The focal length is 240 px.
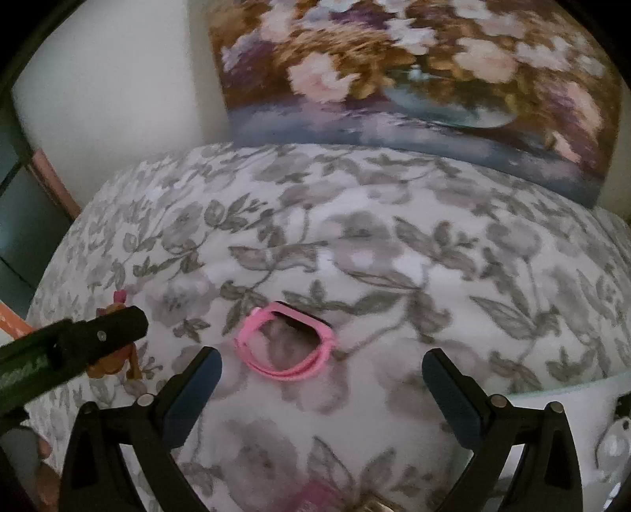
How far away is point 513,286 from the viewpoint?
15.4cm

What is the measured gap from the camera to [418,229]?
19.6 cm

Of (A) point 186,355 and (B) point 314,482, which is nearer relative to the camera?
(B) point 314,482

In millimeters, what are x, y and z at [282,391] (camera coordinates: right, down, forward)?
(-25, 75, 145)

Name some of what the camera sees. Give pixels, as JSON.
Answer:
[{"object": "flower painting", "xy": [414, 71]}]

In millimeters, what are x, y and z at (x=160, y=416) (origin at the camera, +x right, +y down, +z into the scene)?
(-52, 45, 57)

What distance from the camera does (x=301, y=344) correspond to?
0.161m

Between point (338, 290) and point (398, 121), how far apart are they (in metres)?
0.224

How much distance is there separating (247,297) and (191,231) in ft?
0.405

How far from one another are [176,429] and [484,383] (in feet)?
0.567

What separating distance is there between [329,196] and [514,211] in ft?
0.676

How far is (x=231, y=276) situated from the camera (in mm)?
198

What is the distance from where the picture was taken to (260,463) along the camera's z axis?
12.0cm

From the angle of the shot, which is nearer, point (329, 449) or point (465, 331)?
point (329, 449)

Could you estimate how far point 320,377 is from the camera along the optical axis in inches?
5.78

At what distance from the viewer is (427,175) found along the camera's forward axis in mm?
234

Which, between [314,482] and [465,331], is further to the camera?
[465,331]

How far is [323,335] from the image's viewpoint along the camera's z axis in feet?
0.476
